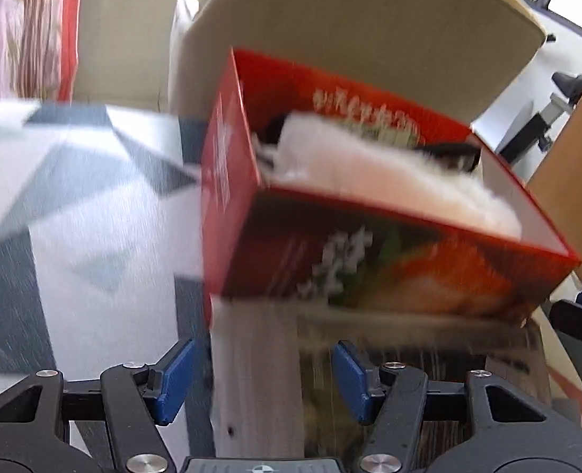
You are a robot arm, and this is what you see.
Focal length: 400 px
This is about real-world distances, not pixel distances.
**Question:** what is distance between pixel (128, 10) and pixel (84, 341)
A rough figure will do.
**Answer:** 151 cm.

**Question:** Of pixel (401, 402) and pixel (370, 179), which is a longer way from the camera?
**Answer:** Pixel (370, 179).

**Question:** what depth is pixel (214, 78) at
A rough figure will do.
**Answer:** 49 cm.

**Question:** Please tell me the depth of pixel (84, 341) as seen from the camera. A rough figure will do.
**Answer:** 22 cm.

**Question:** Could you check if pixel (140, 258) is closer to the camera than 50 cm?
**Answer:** Yes.

